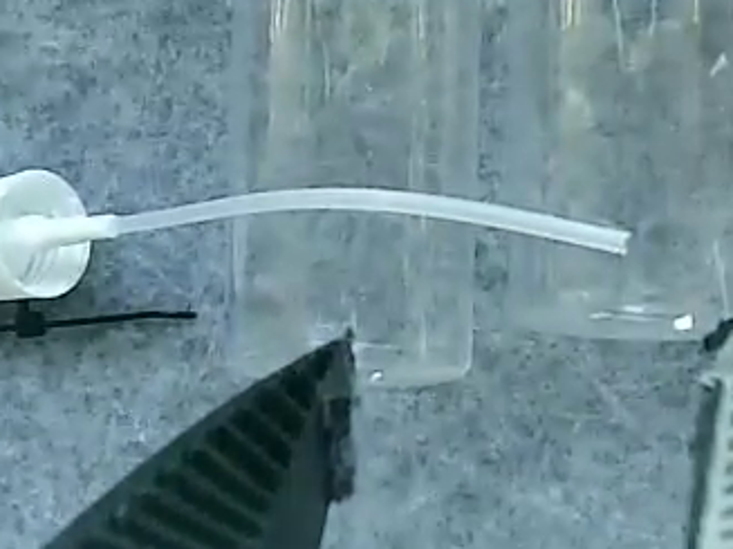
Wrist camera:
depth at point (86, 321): 20.4 cm
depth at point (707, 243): 18.2 cm
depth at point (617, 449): 18.7 cm
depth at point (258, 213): 19.8 cm
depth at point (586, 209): 18.5 cm
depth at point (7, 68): 20.6 cm
